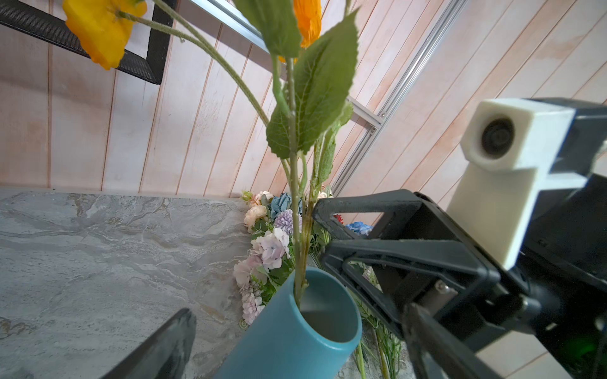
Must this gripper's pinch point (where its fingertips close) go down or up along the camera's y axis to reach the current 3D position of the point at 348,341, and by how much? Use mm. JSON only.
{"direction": "down", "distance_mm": 50}

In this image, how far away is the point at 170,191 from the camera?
20.93 inches

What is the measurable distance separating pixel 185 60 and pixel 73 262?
0.363m

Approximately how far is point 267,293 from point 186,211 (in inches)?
10.47

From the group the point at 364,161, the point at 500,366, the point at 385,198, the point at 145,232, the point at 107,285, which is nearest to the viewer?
the point at 385,198

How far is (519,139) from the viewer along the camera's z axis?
0.101 m

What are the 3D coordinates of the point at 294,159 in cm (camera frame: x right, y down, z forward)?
(-0.2, -1.9, 12.1)

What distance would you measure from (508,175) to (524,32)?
80.5 cm

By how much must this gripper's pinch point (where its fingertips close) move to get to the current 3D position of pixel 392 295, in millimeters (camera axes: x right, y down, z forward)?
(63, 10, 45)

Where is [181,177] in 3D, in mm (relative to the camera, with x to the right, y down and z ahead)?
(-288, -43, 529)

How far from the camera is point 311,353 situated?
149 mm

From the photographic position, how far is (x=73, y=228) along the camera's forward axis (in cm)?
33.9

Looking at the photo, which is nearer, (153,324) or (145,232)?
(153,324)

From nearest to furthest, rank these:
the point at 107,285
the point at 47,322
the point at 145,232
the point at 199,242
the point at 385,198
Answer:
the point at 385,198
the point at 47,322
the point at 107,285
the point at 145,232
the point at 199,242

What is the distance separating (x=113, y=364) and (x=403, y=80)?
971 millimetres

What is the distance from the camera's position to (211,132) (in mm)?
513

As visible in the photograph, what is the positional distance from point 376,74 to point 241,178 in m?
0.545

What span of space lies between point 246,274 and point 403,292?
30.4 centimetres

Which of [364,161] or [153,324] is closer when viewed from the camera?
[153,324]

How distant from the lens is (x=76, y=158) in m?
0.393

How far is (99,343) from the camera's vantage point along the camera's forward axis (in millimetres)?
252

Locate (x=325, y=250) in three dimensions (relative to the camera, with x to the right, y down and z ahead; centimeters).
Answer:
(1.7, 3.0, 12.5)

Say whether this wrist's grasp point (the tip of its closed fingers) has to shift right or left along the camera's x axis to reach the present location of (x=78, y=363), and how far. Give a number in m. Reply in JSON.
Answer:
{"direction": "left", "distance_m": 0.240}

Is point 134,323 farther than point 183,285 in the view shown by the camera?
No

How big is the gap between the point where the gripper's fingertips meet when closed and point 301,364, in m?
0.086

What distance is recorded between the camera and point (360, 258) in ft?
0.416

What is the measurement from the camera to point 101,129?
390 millimetres
